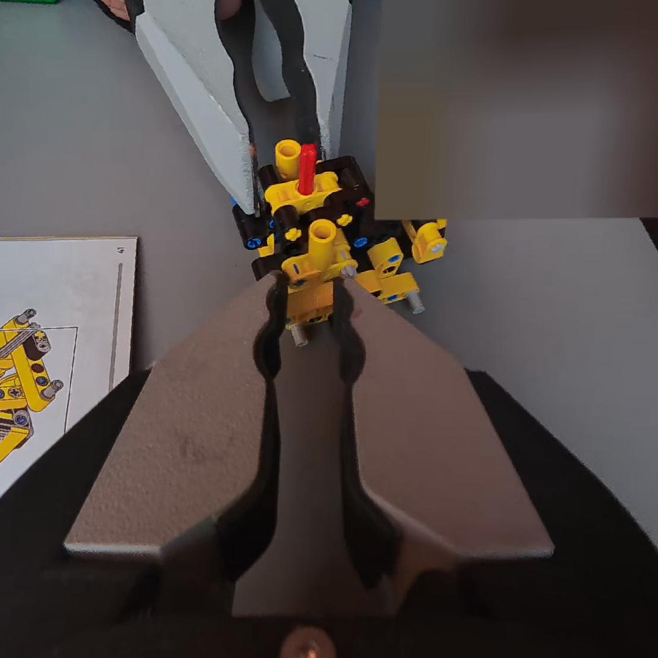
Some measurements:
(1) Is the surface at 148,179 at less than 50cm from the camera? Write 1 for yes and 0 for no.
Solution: 1
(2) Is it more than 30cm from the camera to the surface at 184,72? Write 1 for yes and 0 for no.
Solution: 0
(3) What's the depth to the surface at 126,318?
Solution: Around 16.8cm.
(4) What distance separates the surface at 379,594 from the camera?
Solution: Around 15.0cm.
